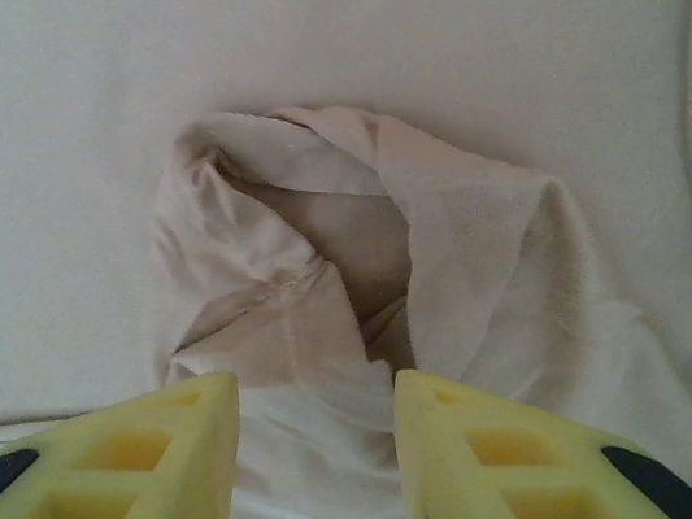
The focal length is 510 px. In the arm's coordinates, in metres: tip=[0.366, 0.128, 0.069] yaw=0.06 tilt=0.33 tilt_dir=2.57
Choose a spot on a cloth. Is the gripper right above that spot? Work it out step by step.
Cloth: at (506, 308)
Where the gripper would land: (346, 326)
Error right in the image ≈ 0.036 m
Error up in the image ≈ 0.002 m
Image right, in the arm's axes = (cos(yaw), sin(yaw)) = (cos(0.06), sin(0.06)) = (0.998, 0.060)
Image up, in the arm's axes = (-sin(yaw), cos(yaw)) = (-0.060, 0.998)
Move = error right × image right + error up × image up = 0.036 × (0.998, 0.060) + 0.002 × (-0.060, 0.998) = (0.036, 0.004) m
Goal = tip + move = (0.366, 0.128) + (0.036, 0.004) = (0.402, 0.132) m
Length of the move = √(0.036² + 0.004²) = 0.036 m
Lined up (within 0.02 m)? 0.036 ≥ 0.02, so no
